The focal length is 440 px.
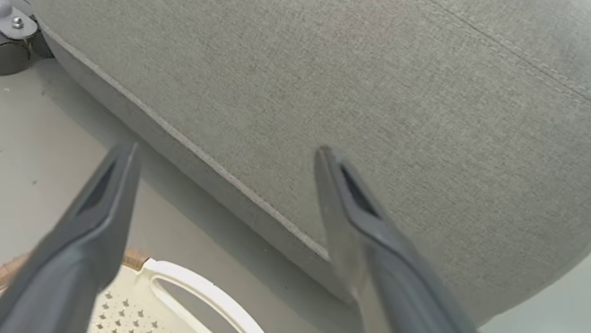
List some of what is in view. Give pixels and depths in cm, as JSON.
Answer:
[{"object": "grey seat", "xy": [356, 5], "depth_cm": 29.3}, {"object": "caster", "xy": [3, 49], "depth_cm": 47.0}]

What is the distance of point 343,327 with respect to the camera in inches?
19.67

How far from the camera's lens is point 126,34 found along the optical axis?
1.204ft

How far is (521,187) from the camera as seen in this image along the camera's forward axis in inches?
12.07

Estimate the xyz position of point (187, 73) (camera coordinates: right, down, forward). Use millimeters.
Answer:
(-88, -78, 356)

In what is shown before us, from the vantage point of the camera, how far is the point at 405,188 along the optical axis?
0.328m

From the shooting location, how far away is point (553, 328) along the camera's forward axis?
0.638 meters

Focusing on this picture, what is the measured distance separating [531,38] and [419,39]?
0.220 ft

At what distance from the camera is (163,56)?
1.178ft

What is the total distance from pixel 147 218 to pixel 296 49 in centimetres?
26.5

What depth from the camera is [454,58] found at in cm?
29.0

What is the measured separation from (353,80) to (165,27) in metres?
0.159

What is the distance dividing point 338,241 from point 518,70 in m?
0.245

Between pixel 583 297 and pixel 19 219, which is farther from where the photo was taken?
pixel 583 297

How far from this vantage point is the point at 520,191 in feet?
1.009

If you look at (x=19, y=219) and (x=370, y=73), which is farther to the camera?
(x=19, y=219)

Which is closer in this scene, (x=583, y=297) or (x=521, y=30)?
(x=521, y=30)

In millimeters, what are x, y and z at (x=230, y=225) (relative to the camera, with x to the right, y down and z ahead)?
(-74, 68, 511)
